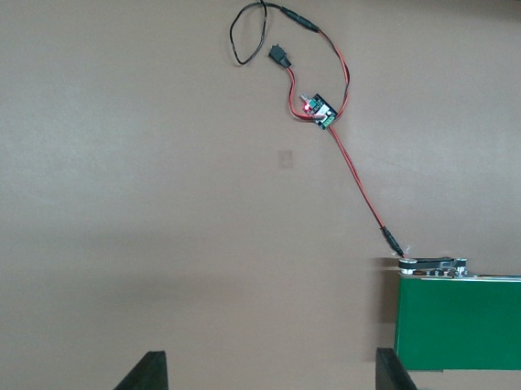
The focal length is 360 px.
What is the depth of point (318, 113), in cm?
57.1
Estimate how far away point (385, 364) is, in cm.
13.5
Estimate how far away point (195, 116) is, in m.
0.569
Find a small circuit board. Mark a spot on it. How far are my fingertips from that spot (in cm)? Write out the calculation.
Where the fingertips would meet: at (273, 357), depth ≈ 16.4 cm
Small circuit board: at (316, 105), depth ≈ 56.9 cm
Forward = object depth - fingertip depth = 56.9 - 16.4 = 40.5 cm
Right of the fingertips ≈ 4.3 cm
Down from the fingertips ≈ -25.2 cm
Straight-line distance = √(forward² + right² + down²) = √(40.5² + 4.3² + (-25.2)²) = 47.9 cm
